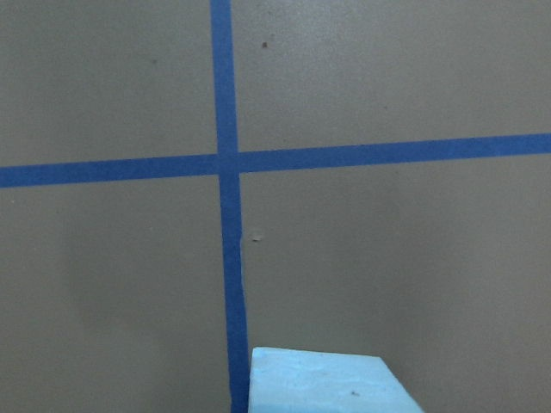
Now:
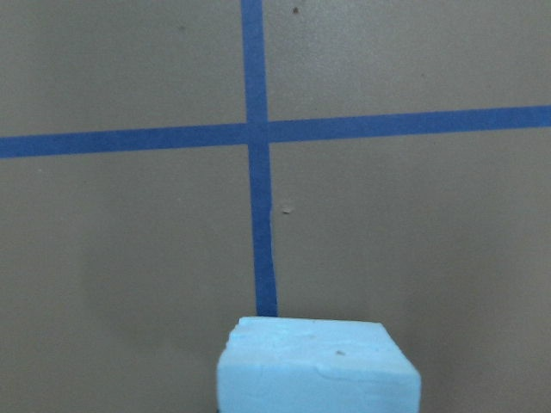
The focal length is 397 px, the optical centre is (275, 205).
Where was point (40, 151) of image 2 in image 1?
[13, 182]
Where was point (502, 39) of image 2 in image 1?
[460, 73]
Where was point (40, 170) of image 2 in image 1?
[13, 201]
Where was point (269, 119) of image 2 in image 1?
[239, 150]
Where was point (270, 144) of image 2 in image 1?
[240, 175]
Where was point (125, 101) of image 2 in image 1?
[98, 132]
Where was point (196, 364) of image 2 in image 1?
[170, 390]
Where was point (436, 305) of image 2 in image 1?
[400, 328]
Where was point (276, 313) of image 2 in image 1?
[246, 338]
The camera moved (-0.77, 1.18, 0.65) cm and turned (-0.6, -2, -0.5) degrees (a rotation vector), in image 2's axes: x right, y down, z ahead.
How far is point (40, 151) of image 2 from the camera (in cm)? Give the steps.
Same point in image 1: (13, 182)
Lens distortion: small
Corrected for the turn = (13, 182) rotated by (0.6, 2, 0.5) degrees = (33, 176)
Shift in y = 176 - 151 = 25 px
Pixels from centre = 176 - 205 = -29 px
Depth = (focal length * move down - pixels from centre * move ahead) / shift = (397 * 1.18 - (-29) * 0.65) / 25 = (468.46 - (-18.85)) / 25 = 487.31 / 25 = 19.5 cm
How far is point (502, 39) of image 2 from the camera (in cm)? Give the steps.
Same point in image 1: (460, 73)
Lens distortion: small
Corrected for the turn = (460, 73) rotated by (0.6, 2, 0.5) degrees = (479, 68)
Shift in y = 68 - 39 = 29 px
Pixels from centre = 68 - 205 = -137 px
Depth = (focal length * move down - pixels from centre * move ahead) / shift = (397 * 1.18 - (-137) * 0.65) / 29 = (468.46 - (-89.05)) / 29 = 557.51 / 29 = 19.2 cm
